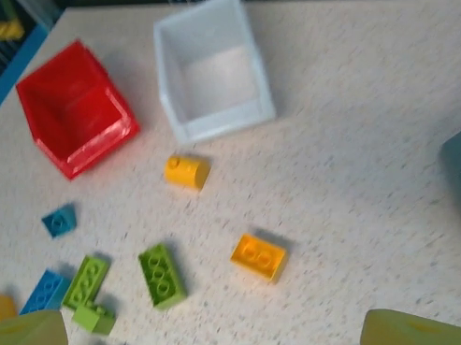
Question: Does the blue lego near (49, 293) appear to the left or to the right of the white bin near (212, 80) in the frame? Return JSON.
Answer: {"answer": "left"}

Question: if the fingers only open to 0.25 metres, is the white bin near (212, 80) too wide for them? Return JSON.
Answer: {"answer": false}

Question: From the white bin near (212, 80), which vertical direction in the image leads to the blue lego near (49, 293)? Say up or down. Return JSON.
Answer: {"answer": "down"}

